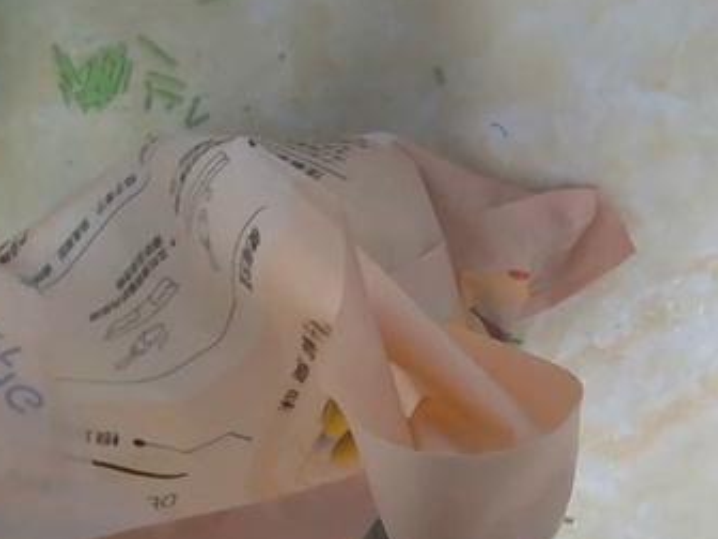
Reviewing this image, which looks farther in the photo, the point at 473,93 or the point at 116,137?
the point at 116,137

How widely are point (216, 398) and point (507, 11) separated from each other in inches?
6.70

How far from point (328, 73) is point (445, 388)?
20.6 cm

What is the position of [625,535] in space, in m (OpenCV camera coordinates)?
(0.096, 0.095, 0.317)

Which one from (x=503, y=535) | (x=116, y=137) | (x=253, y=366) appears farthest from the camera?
(x=116, y=137)

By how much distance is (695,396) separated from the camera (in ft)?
0.993

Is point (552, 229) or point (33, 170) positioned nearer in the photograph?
point (552, 229)

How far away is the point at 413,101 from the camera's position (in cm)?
31.7

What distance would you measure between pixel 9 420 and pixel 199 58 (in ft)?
0.575

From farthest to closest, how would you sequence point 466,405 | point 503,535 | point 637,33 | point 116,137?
point 116,137 > point 637,33 > point 466,405 > point 503,535

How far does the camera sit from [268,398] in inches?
7.71

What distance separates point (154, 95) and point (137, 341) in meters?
0.156

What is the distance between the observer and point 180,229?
0.735 ft

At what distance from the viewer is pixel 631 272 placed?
30.3 centimetres

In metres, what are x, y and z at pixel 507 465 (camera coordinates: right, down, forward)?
(0.018, 0.023, 0.108)

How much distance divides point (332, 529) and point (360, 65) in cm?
18.9

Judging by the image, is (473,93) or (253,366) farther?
(473,93)

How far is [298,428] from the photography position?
0.191 meters

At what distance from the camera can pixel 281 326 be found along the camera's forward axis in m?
0.198

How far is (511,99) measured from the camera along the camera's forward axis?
0.307 metres

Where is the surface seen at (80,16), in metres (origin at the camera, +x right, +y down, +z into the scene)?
(-0.096, -0.087, 0.347)

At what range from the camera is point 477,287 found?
0.314 metres

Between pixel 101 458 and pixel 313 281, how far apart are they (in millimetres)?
56
